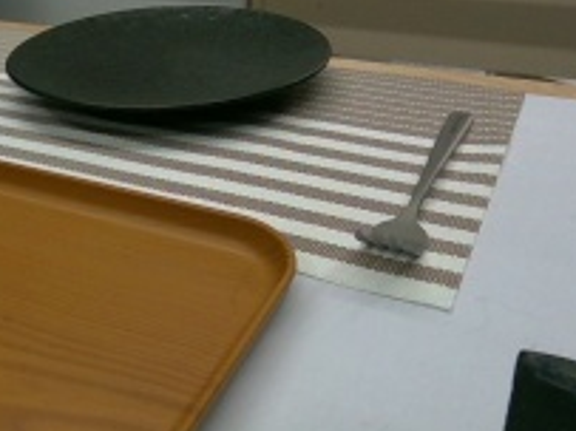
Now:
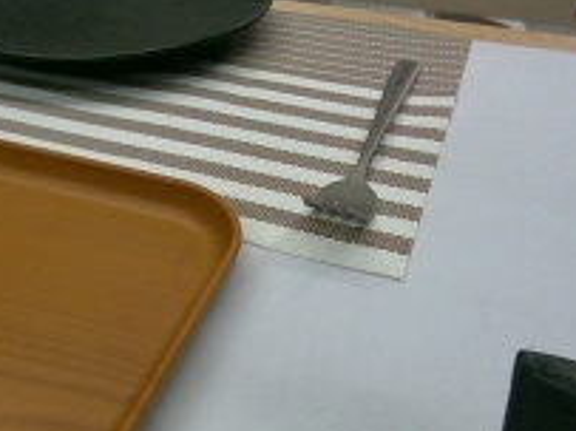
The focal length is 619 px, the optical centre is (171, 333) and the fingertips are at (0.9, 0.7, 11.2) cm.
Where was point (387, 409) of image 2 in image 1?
[431, 428]
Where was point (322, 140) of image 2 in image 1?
[375, 183]
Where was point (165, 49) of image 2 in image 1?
[229, 100]
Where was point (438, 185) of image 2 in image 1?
[488, 226]
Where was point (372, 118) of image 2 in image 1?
[424, 164]
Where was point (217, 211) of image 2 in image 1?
[273, 243]
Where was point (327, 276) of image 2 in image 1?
[378, 305]
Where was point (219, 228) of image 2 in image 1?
[275, 259]
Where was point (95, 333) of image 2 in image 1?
[156, 347]
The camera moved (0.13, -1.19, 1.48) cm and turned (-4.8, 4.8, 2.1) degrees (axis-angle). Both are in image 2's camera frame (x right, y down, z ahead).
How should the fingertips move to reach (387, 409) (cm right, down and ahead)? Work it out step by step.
Match in image 1: (431, 428)
Lens distortion: small
Corrected for the turn = (431, 428) rotated by (4.8, -4.8, -2.1) degrees = (372, 365)
Disparity in y = 365 - 409 = -44 px
Pixels from centre = 365 - 333 = 32 px
Depth = (focal length * move down - pixels from centre * move ahead) / disparity = (619 * (-1.19) - 32 * 1.48) / (-44) = (-736.61 - 47.36) / (-44) = -783.97 / (-44) = 17.8 cm
Right of the camera = (x - centre x) * depth / focal length = (387 - 171) * 17.8 / 619 = 6.2 cm
Down from the camera = (y - centre y) * depth / focal length = (409 - 333) * 17.8 / 619 = 2.2 cm
Offset = (right, down, depth) - fingertips = (6.2, 2.2, 17.8) - (0.9, 0.7, 11.2) = (5.3, 1.5, 6.6) cm
Between the fingers? no
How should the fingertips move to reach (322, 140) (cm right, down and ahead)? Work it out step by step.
Match in image 1: (375, 183)
Lens distortion: small
Corrected for the turn = (375, 183) rotated by (4.8, -4.8, -2.1) degrees = (317, 125)
Disparity in y = 125 - 140 = -15 px
Pixels from centre = 125 - 333 = -208 px
Depth = (focal length * move down - pixels from centre * move ahead) / disparity = (619 * (-1.19) - (-208) * 1.48) / (-15) = (-736.61 - (-307.84)) / (-15) = -428.77 / (-15) = 28.6 cm
Right of the camera = (x - centre x) * depth / focal length = (322 - 171) * 28.6 / 619 = 7.0 cm
Down from the camera = (y - centre y) * depth / focal length = (140 - 333) * 28.6 / 619 = -8.9 cm
Offset = (right, down, depth) - fingertips = (7.0, -8.9, 28.6) - (0.9, 0.7, 11.2) = (6.1, -9.6, 17.4) cm
Between the fingers? no
